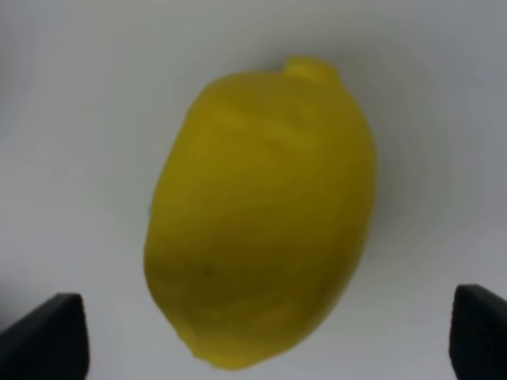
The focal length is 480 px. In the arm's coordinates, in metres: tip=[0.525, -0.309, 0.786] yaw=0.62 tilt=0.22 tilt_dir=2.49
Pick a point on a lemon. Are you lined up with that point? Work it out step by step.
Lemon: at (258, 214)
Spot straight below the gripper: (271, 315)
Offset right in the image ~ -0.003 m
Offset up in the image ~ 0.025 m
Image right, in the arm's axes = (cos(yaw), sin(yaw)) = (cos(0.62), sin(0.62)) = (0.814, 0.581)
Image up, in the arm's axes = (-sin(yaw), cos(yaw)) = (-0.581, 0.814)
Move = offset right * image right + offset up * image up = -0.003 * (0.814, 0.581) + 0.025 * (-0.581, 0.814) = (-0.017, 0.019) m
New position = tip + move = (0.525, -0.309) + (-0.017, 0.019) = (0.508, -0.290) m
Length of the move = sqrt((-0.017)**2 + 0.019**2) = 0.025 m
Lined up (within 0.02 m)? 0.025 >= 0.02, so no
